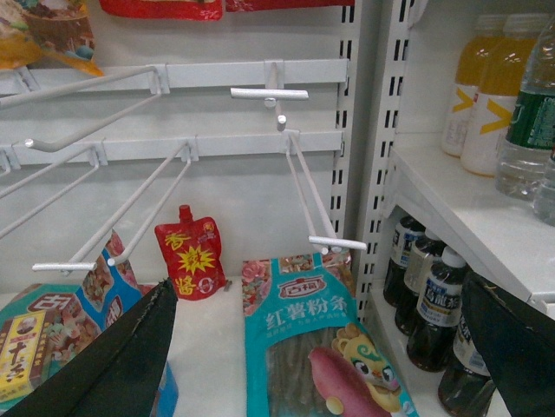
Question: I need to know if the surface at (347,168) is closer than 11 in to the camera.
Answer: No.

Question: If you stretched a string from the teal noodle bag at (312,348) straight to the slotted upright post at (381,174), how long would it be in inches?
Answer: Roughly 11.9 in.

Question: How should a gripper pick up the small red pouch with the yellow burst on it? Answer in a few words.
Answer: Gently, without squeezing hard

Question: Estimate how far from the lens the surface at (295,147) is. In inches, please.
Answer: Roughly 19.7 in.

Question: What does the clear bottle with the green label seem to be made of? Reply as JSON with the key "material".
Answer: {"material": "plastic"}

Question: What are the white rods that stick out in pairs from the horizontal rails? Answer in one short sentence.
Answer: They are display hooks for hanging packaged goods.

